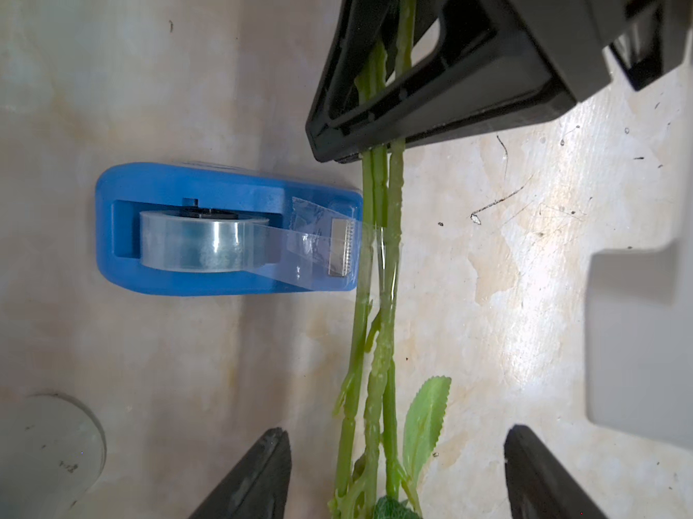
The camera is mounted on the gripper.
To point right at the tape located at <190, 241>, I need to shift 3.2 in left and 1.1 in up.
